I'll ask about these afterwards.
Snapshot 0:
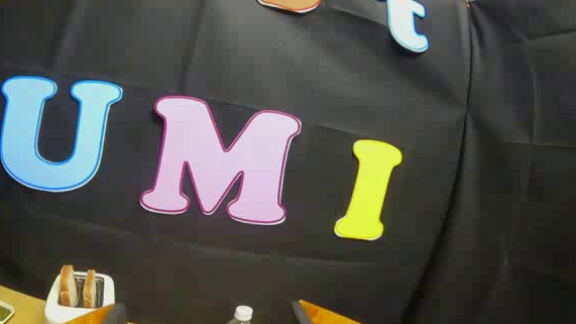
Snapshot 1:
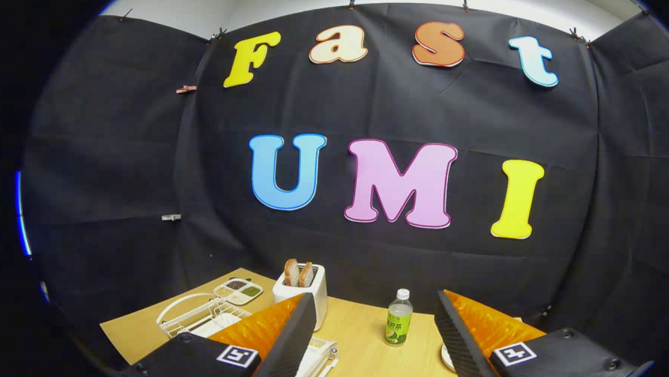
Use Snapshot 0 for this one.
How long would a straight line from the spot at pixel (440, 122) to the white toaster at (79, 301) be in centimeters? 108.3
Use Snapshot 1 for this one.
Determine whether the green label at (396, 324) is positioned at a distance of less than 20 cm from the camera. no
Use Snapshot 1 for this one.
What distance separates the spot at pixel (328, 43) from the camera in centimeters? 82.8
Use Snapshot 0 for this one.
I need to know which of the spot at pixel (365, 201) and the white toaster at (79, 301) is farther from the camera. spot at pixel (365, 201)
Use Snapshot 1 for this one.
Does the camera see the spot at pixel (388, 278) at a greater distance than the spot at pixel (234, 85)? no
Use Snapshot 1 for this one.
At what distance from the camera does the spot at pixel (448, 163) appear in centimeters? 70.9
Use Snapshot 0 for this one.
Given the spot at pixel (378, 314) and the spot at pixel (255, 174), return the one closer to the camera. spot at pixel (255, 174)
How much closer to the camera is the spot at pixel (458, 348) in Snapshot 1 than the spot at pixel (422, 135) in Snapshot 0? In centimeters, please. 86.7
